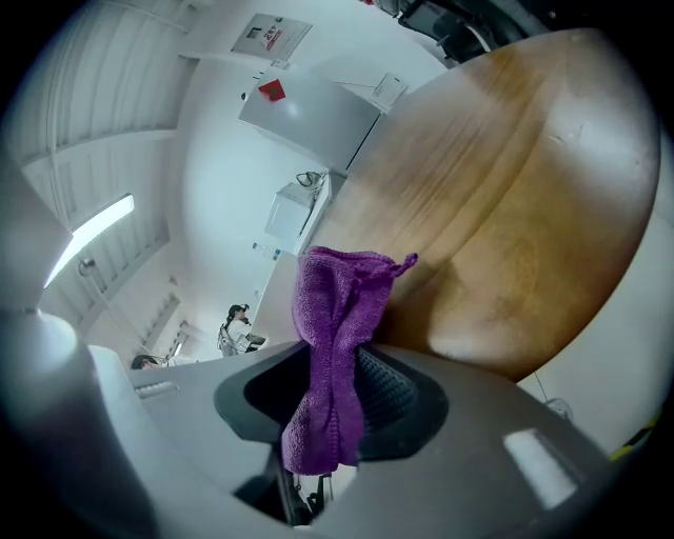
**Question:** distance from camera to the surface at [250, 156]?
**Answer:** Approximately 143cm

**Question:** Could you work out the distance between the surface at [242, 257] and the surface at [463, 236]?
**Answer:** Approximately 265cm

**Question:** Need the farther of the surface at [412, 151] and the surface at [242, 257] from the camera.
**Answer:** The surface at [242, 257]

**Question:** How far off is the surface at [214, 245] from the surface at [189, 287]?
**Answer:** Approximately 160cm

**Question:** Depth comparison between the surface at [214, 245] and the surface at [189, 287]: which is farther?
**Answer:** The surface at [189, 287]

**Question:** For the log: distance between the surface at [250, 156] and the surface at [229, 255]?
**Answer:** Approximately 150cm

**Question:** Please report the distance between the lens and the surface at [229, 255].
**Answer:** Approximately 223cm

